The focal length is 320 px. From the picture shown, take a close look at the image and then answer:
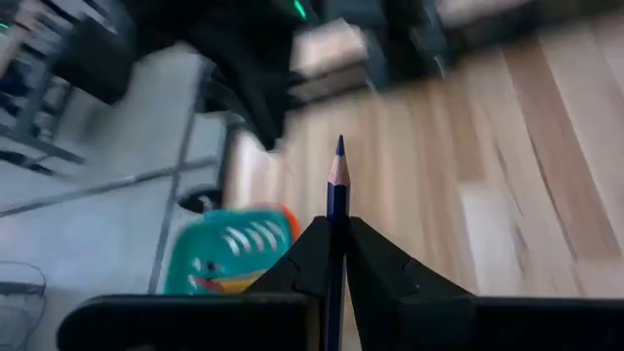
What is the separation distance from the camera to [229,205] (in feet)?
1.933

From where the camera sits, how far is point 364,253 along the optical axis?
76 millimetres

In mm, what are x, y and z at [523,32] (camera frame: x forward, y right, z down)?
(432, 289, -201)

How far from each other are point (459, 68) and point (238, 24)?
36.5 centimetres

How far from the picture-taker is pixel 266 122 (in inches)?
9.05

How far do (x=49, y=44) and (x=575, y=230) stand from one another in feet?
13.480

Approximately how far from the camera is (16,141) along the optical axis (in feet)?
8.540

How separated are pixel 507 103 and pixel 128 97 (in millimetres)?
3316

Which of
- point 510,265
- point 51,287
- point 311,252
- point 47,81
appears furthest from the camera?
point 47,81

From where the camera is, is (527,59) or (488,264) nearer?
(488,264)

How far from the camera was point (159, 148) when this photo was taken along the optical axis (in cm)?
235.9

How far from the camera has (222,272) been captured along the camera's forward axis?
20.79 inches

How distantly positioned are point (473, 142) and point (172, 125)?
7.834 feet

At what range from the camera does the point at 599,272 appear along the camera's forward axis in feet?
0.998

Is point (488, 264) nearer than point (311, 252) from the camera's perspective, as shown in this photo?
No

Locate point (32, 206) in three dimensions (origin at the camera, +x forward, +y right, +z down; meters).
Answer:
(3.098, -2.791, 0.280)

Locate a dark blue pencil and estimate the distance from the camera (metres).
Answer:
[336,185], 0.100 metres

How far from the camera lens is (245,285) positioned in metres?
0.477
